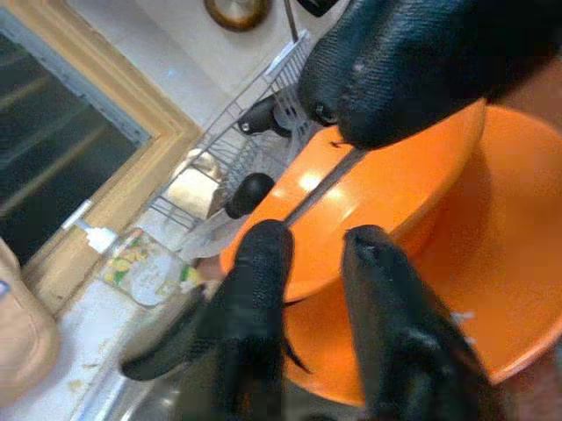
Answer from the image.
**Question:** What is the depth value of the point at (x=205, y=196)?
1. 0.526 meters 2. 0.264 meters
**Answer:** 1. 0.526 meters

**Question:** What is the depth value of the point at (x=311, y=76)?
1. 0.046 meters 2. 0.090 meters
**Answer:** 2. 0.090 meters

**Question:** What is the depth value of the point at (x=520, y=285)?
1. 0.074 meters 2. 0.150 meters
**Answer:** 2. 0.150 meters

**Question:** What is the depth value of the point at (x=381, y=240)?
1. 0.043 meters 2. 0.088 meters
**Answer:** 2. 0.088 meters

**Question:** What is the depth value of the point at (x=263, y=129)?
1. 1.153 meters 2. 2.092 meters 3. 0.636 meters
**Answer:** 3. 0.636 meters

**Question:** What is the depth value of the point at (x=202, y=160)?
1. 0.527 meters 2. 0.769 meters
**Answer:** 1. 0.527 meters

